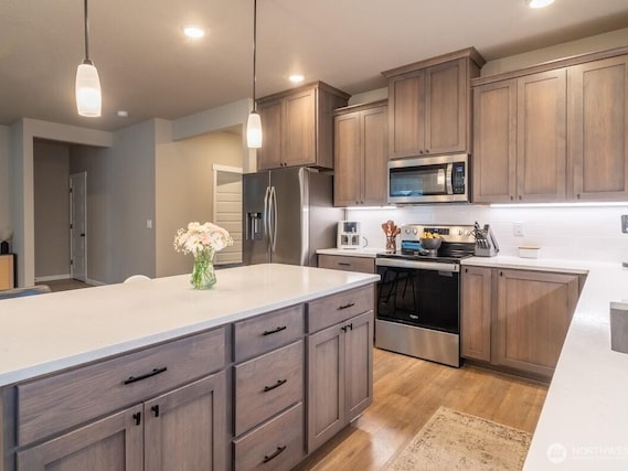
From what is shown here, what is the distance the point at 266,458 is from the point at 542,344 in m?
2.24

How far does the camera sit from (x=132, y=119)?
535 cm

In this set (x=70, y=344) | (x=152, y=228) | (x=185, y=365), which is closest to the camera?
(x=70, y=344)

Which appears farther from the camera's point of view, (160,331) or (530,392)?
(530,392)

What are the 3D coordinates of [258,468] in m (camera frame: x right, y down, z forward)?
(-0.23, 0.98, 1.58)

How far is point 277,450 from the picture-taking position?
1.68 metres

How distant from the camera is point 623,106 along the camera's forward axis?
2727 mm

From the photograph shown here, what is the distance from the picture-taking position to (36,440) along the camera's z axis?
0.96 m

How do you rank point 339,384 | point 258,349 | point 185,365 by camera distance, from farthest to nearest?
1. point 339,384
2. point 258,349
3. point 185,365

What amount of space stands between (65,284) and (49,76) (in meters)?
4.43

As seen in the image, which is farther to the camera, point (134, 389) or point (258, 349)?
point (258, 349)

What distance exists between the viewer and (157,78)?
3801 millimetres

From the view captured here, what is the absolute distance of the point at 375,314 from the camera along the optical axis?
3.64 m

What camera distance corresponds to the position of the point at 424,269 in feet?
10.9

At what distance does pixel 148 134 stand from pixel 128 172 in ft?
2.70

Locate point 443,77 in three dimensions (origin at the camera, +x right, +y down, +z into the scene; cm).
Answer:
(114, -140, 339)

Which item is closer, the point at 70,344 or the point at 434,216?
the point at 70,344

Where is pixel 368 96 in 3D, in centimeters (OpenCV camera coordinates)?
(61, -159, 433)

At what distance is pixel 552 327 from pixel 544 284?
1.03 feet

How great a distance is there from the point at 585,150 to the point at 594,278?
115cm

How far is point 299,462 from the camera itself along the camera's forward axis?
6.15ft

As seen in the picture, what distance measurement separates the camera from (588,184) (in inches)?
113

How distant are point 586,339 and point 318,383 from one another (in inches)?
46.4
